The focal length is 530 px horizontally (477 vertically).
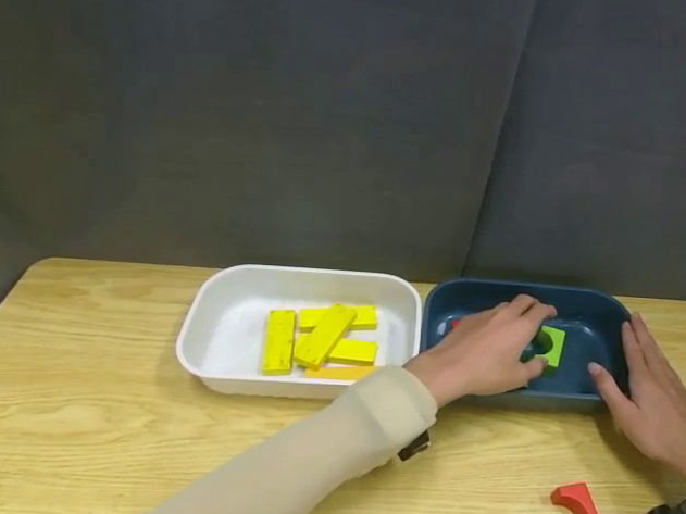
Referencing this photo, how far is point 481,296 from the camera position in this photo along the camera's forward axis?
64.2 centimetres

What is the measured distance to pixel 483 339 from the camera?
18.21 inches

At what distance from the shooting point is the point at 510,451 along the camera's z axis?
0.523 meters

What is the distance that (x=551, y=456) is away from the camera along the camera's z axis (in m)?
0.513

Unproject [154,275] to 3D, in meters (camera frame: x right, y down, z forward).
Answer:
(-0.236, 0.027, 0.748)

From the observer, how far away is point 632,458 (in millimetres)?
509

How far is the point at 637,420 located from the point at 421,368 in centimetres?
21.2

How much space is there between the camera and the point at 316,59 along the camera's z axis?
18.16 inches

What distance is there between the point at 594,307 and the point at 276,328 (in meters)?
0.379

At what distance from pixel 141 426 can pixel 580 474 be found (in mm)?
448

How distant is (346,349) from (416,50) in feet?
1.194

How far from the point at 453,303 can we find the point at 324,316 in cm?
15.2

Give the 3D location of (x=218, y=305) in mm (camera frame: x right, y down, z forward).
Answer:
(-135, 60, 632)

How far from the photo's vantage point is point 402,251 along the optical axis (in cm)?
65.4

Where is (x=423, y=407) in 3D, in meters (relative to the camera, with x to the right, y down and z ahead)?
(0.062, 0.131, 0.409)

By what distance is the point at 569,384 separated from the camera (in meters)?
0.577

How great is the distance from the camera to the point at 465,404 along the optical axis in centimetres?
56.3

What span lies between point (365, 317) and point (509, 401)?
7.92 inches
